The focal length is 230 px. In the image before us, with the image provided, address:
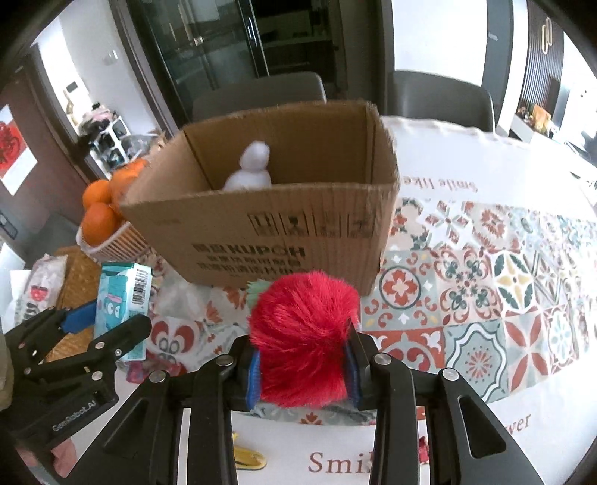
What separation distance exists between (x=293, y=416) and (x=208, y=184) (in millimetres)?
321

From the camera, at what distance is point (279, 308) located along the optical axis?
9.8 centimetres

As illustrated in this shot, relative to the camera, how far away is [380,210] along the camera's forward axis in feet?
0.42

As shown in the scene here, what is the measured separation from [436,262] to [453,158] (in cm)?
26.2

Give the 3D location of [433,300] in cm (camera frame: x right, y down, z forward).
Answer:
(14.8, 5.0, 22.7)

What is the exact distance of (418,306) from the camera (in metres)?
0.23

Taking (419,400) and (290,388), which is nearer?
(419,400)

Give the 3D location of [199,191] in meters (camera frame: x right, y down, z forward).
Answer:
(-0.144, -0.091, 0.290)

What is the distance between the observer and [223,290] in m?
0.28

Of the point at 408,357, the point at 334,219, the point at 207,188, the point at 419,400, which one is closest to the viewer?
the point at 419,400

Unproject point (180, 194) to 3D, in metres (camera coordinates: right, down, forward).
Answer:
(-0.151, -0.078, 0.252)

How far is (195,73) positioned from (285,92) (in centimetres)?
116.3

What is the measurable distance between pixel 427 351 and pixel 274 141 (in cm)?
28.7

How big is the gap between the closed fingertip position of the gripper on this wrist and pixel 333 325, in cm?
3.9

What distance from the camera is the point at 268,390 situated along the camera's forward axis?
9.1 cm

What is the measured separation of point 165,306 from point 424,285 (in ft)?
1.10

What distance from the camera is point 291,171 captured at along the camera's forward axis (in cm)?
27.7

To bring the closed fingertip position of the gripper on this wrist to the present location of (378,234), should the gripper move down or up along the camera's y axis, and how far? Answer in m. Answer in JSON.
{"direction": "up", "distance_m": 0.051}

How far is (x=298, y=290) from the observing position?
4.08 inches

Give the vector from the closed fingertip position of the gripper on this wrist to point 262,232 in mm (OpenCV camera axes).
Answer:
(-29, -54, 31)

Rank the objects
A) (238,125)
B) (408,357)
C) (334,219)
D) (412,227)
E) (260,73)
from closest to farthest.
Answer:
(334,219) < (408,357) < (238,125) < (412,227) < (260,73)

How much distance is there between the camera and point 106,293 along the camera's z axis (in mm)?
123

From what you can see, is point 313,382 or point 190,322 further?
point 190,322

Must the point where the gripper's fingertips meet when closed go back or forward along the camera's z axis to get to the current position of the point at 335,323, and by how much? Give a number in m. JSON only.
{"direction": "back", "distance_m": 0.036}

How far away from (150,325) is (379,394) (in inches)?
6.06

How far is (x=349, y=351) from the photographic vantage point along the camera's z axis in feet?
0.28
